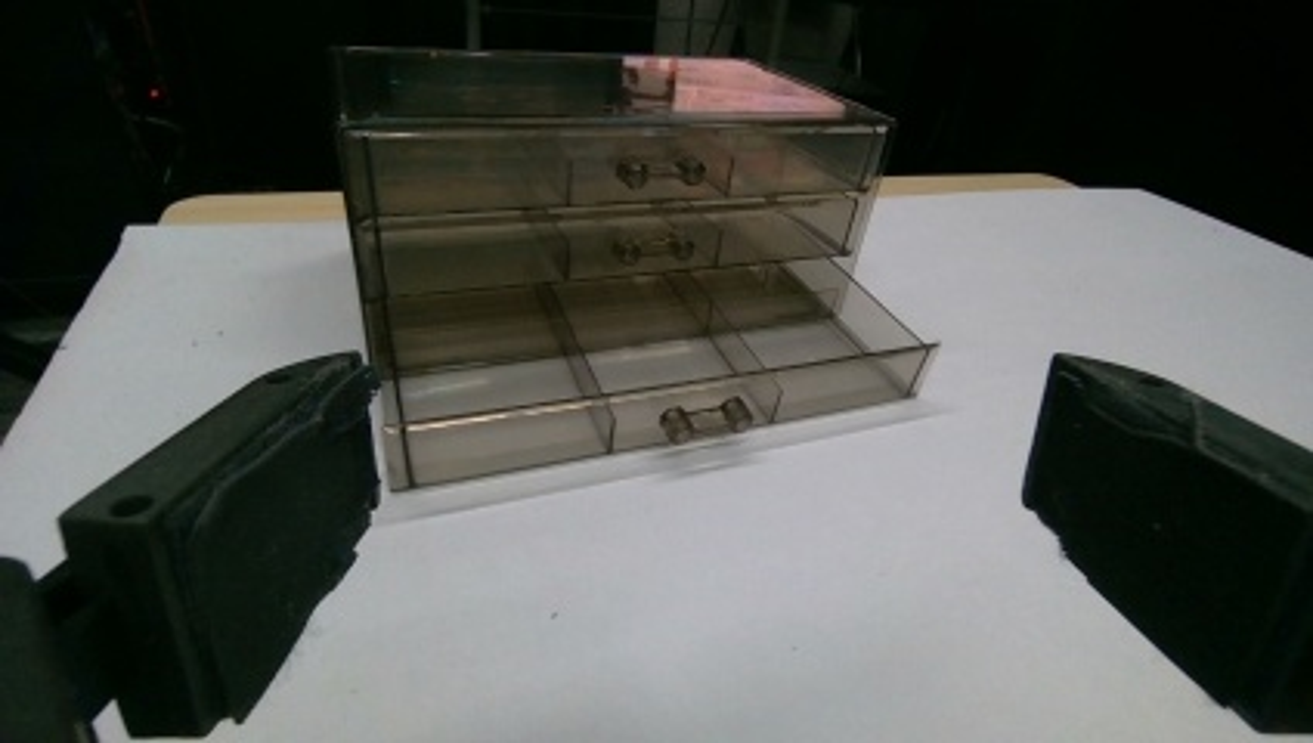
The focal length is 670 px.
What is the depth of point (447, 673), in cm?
18.0
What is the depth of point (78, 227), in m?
1.154
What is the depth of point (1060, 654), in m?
0.205
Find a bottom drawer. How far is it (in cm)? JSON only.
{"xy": [549, 373], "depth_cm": 29.4}
